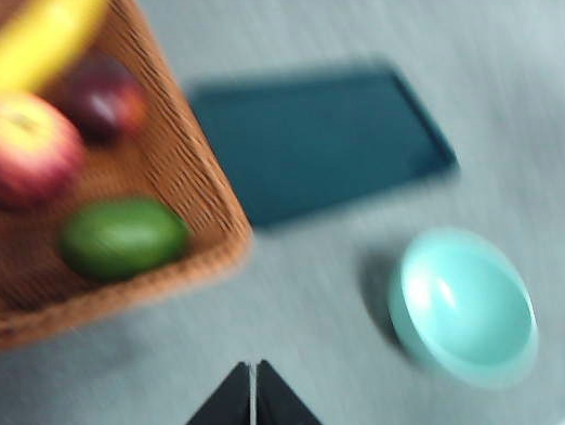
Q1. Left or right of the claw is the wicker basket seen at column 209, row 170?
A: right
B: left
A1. B

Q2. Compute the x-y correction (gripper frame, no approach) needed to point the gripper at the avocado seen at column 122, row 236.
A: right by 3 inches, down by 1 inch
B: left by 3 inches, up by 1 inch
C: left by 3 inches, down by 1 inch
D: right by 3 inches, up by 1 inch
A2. C

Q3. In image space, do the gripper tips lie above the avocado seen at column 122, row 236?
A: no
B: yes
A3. A

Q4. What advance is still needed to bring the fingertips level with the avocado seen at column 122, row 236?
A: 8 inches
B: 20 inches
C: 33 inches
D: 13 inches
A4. A

